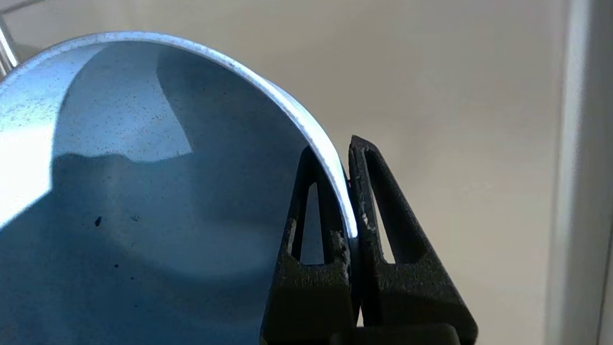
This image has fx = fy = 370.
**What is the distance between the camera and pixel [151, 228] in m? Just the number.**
0.170

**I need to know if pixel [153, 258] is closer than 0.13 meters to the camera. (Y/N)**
N

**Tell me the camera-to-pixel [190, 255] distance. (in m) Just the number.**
0.170

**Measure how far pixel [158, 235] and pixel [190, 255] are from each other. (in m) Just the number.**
0.017

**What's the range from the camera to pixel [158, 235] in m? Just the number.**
0.171

